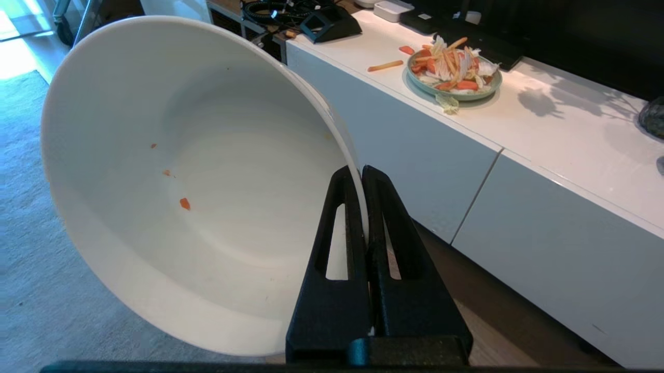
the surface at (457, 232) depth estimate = 75.7 cm
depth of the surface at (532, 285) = 67.9 cm
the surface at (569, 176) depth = 53.8 cm
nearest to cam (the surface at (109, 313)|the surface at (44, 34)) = The surface at (109, 313)
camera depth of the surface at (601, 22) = 69.3 cm
